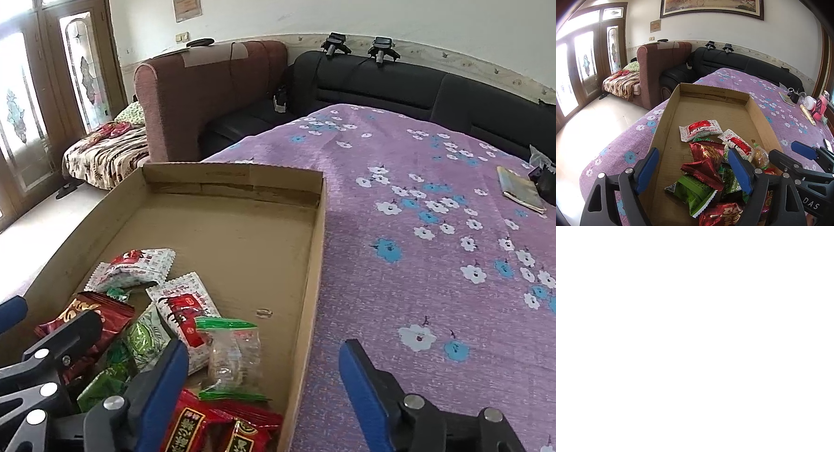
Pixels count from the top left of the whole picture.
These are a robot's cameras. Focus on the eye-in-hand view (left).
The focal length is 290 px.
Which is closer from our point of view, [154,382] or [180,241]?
[154,382]

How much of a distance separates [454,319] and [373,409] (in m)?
0.153

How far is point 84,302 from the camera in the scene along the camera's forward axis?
14.6cm

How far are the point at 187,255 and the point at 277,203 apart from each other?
4.13 inches

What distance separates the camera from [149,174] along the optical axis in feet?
0.986

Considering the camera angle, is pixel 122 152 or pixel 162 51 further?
pixel 162 51

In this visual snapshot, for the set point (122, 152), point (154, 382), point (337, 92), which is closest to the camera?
point (154, 382)

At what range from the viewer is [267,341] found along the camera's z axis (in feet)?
0.558

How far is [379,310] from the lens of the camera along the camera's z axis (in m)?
0.189

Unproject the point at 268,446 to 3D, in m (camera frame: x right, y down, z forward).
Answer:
(-0.004, 0.104, 0.108)

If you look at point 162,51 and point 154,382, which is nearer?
point 154,382

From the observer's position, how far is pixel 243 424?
11.1cm

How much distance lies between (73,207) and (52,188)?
0.695 metres

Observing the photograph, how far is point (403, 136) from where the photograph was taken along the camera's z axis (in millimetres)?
473

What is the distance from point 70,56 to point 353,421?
3.365 metres

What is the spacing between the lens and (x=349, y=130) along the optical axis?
0.485m

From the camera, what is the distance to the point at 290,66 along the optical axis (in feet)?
4.981

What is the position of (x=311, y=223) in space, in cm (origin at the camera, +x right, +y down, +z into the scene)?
(3.1, -0.3, 26.6)

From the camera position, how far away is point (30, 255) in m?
1.459

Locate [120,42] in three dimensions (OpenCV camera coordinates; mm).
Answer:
(-1650, -2097, 2344)

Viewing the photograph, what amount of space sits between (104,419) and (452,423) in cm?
9.9

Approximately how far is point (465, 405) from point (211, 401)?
15.4 cm

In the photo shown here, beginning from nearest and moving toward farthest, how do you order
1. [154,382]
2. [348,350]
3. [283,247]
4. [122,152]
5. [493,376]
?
[154,382] → [348,350] → [493,376] → [283,247] → [122,152]
